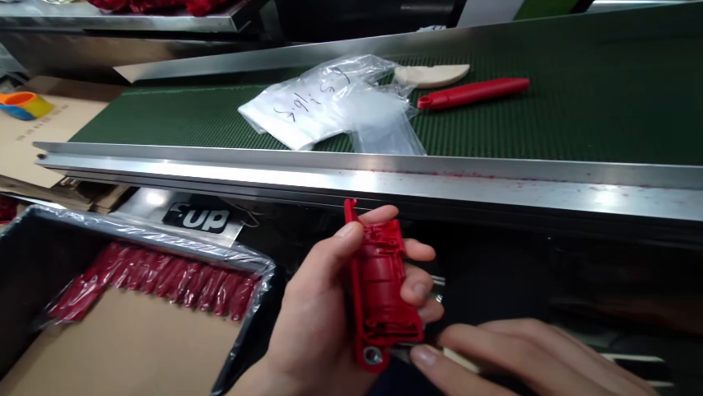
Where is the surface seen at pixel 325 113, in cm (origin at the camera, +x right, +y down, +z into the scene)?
(-3.8, -16.4, 37.9)

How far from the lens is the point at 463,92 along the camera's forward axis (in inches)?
13.66

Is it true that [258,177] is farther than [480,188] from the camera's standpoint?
Yes

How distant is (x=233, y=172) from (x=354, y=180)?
172 mm

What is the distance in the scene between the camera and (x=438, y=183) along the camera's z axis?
0.296m

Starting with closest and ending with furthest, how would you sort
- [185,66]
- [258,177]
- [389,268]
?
[389,268], [258,177], [185,66]

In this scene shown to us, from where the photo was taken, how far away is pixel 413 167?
0.999 ft

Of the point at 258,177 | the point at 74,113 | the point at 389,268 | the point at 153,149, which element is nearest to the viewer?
the point at 389,268

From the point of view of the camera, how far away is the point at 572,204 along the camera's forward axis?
269 millimetres

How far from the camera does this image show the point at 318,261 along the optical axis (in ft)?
0.470

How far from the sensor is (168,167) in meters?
0.366

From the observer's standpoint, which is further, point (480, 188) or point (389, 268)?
point (480, 188)

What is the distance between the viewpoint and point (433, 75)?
389 millimetres

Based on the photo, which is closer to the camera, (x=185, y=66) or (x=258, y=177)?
(x=258, y=177)

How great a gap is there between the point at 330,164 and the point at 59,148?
57.2 cm

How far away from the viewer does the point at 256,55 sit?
505 mm

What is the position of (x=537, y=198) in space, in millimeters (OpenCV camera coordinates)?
(173, 1, 274)

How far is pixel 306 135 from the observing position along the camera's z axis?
35.5cm

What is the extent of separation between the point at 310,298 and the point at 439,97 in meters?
0.345

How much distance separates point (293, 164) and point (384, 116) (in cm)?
15.4

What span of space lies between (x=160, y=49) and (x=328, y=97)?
60.4cm

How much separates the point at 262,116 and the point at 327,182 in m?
0.192

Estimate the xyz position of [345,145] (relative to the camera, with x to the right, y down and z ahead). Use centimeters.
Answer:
(-0.9, -9.1, 34.7)
